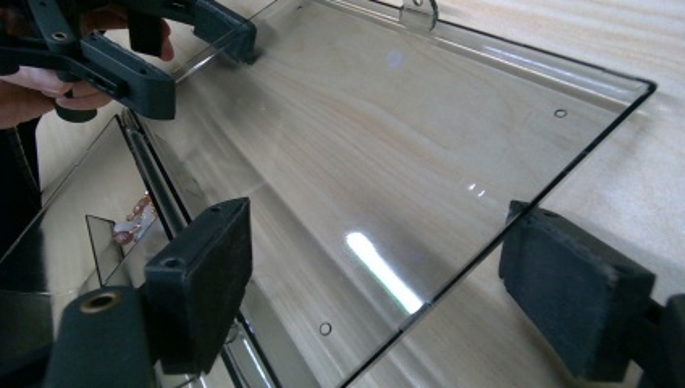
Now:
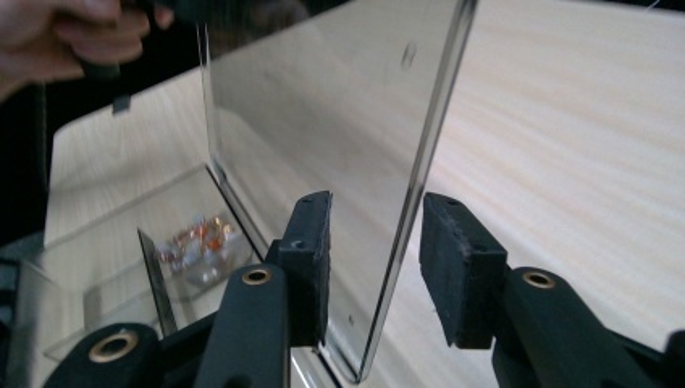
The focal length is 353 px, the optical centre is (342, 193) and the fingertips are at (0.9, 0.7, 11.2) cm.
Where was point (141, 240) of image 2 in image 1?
[89, 229]
